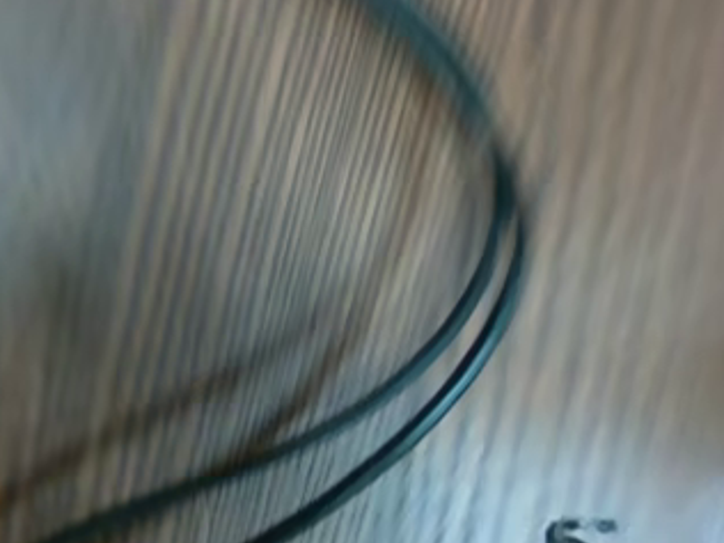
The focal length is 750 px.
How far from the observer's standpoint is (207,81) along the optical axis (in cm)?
17.2

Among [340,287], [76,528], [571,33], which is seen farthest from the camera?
[571,33]

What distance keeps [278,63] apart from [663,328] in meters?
0.132

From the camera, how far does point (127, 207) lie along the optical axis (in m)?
0.166

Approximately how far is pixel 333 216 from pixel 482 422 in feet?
0.225

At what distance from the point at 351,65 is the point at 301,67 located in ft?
0.042

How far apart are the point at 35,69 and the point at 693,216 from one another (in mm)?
180

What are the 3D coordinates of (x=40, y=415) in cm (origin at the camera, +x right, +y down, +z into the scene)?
(-7.3, 3.3, 15.9)

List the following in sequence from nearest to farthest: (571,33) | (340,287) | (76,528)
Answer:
(76,528)
(340,287)
(571,33)

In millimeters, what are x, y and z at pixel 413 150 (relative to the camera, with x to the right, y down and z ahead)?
(12, -30, 192)

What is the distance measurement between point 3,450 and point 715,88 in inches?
8.39

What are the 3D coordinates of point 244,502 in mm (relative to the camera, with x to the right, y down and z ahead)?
(-29, 57, 178)

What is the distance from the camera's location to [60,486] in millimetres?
161

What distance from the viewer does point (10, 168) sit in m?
0.156

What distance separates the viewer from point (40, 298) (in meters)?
0.159

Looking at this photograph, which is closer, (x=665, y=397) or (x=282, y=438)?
(x=282, y=438)

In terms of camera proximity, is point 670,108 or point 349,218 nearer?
point 349,218

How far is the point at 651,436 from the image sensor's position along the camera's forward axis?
8.78 inches

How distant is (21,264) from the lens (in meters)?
0.157

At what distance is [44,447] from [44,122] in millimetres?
73

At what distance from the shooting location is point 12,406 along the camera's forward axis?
157 mm

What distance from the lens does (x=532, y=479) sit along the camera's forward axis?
0.683 feet

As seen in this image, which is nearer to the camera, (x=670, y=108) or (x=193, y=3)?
(x=193, y=3)
